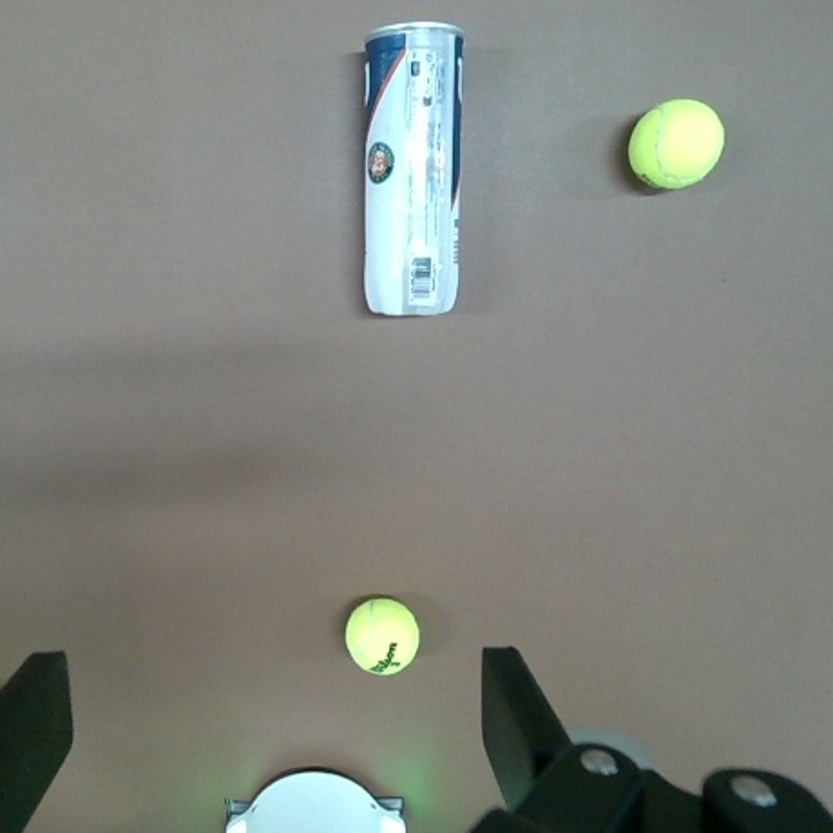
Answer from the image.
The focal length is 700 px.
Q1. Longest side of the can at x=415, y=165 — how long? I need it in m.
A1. 0.213

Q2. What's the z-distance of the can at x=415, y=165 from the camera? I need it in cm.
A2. 52.5

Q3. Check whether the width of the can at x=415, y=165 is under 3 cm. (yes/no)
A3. No.

